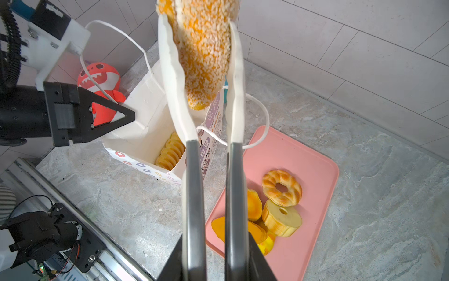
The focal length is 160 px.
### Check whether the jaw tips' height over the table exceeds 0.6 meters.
no

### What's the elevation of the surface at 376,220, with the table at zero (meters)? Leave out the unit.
0.000

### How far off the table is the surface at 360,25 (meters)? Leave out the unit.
0.198

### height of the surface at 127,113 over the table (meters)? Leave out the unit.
0.254

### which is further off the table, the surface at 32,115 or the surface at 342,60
surface at 32,115

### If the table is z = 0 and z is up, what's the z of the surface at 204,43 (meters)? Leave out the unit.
0.402

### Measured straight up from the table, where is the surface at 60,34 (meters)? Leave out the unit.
0.346

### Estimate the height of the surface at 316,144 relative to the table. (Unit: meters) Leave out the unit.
0.000

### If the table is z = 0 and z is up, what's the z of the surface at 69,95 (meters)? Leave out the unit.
0.330

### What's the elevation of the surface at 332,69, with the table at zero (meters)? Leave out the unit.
0.082

